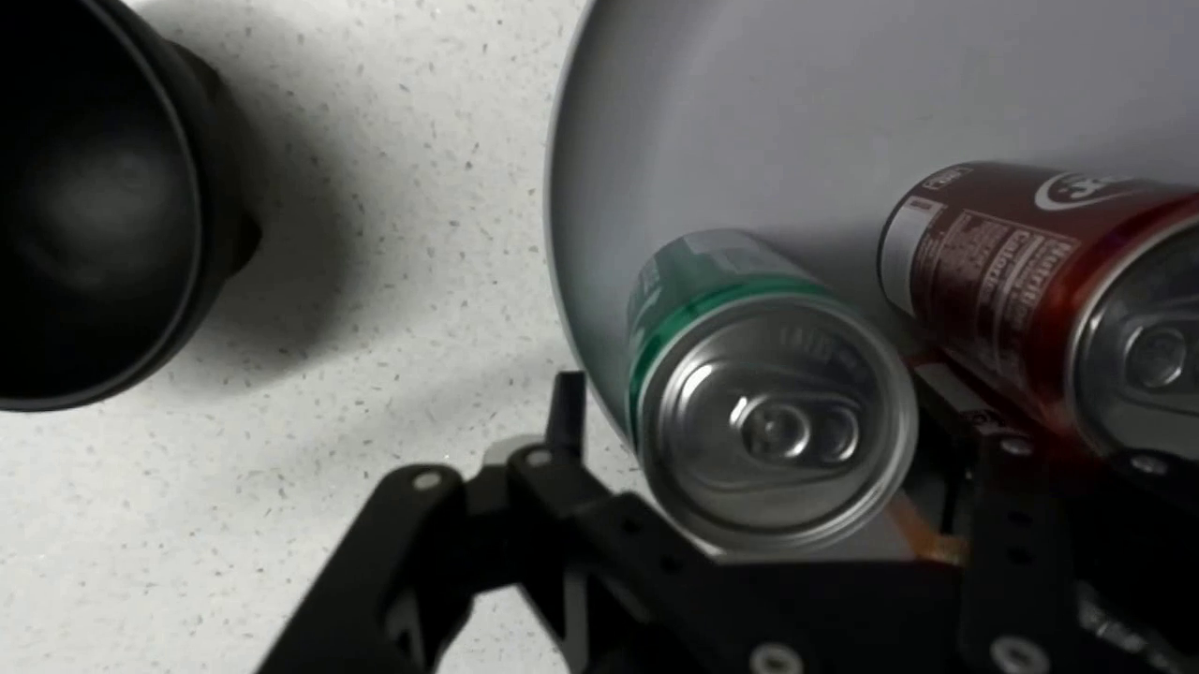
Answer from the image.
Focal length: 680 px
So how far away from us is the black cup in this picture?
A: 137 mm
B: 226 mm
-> B: 226 mm
